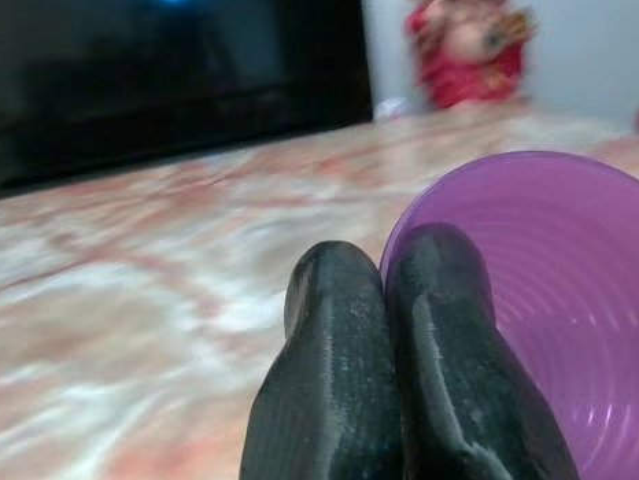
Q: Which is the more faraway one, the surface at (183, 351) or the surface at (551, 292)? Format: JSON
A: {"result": "surface at (183, 351)"}
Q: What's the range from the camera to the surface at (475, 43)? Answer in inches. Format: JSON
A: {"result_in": 50.5}
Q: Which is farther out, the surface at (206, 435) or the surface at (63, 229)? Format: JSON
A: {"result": "surface at (63, 229)"}
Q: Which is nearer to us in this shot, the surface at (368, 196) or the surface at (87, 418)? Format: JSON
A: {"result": "surface at (87, 418)"}
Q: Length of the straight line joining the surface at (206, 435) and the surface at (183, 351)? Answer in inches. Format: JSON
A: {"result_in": 3.5}
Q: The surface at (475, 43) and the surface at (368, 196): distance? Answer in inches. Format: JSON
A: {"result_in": 34.2}
